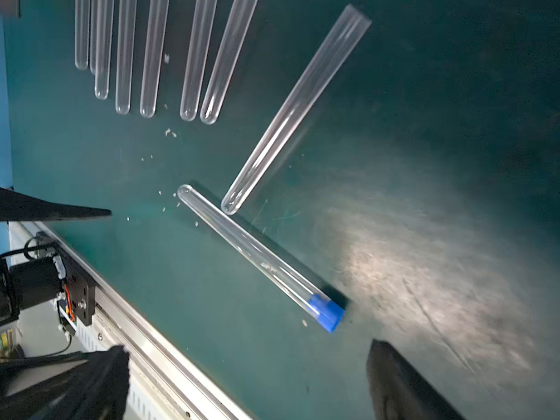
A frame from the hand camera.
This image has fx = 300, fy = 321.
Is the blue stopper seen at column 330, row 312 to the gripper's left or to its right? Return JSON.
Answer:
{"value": "right"}
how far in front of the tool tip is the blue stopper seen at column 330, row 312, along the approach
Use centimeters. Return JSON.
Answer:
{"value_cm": 7.8}
